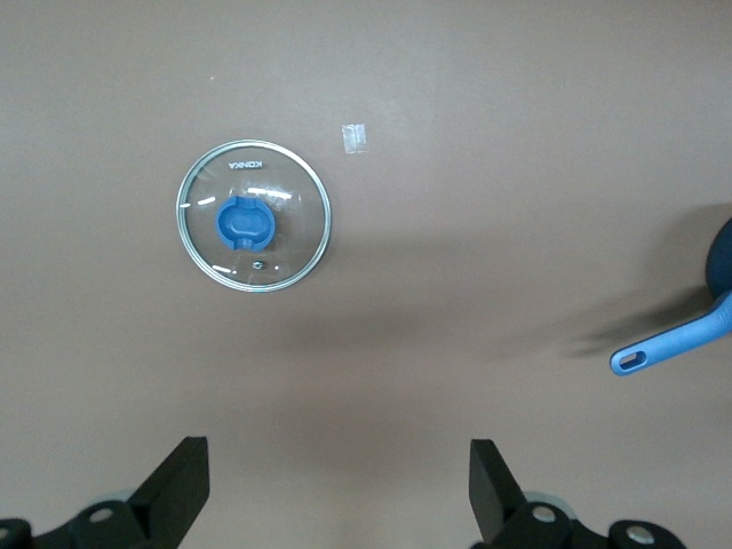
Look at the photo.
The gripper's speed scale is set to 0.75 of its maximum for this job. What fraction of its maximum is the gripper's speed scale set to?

The gripper's speed scale is set to 0.75 of its maximum.

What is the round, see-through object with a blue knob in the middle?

It is a lid for a pot or pan.

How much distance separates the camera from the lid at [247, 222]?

45.6cm

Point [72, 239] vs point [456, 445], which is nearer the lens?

Point [72, 239]

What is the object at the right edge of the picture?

It looks like a blue pan, only partly in view, with its handle showing.

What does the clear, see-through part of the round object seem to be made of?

Clear glass

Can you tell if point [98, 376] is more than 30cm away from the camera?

Yes

